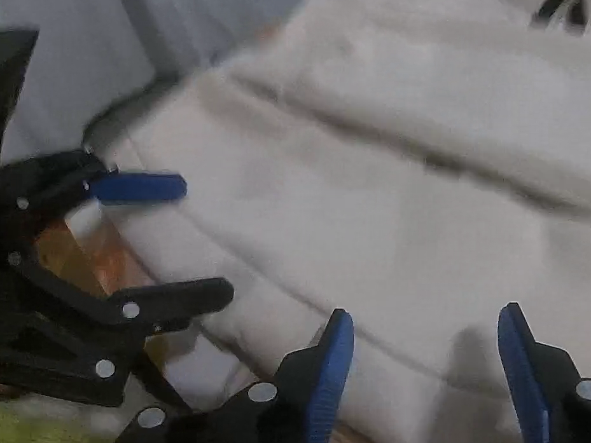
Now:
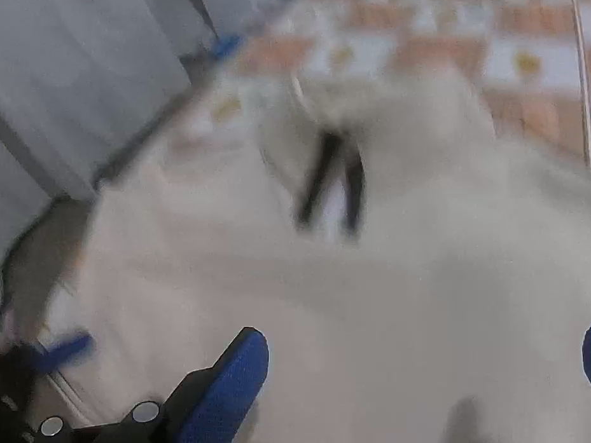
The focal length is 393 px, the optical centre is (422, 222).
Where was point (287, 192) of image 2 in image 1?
[521, 10]
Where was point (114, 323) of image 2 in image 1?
[340, 45]
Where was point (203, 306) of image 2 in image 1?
[450, 45]
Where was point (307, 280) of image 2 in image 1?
[549, 48]
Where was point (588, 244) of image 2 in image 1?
out of view
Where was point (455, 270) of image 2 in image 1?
out of view
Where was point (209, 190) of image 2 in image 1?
out of view
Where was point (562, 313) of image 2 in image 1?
out of view
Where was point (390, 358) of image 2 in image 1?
out of view
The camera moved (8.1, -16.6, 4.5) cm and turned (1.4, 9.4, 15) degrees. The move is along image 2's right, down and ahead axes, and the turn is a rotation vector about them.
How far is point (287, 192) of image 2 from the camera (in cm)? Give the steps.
In image 1: (521, 10)
Lens distortion: too large to triangulate
Estimated depth ≈ 26.4 cm
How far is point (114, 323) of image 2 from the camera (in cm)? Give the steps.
In image 1: (340, 45)
Lens distortion: too large to triangulate
Estimated depth ≈ 20.1 cm
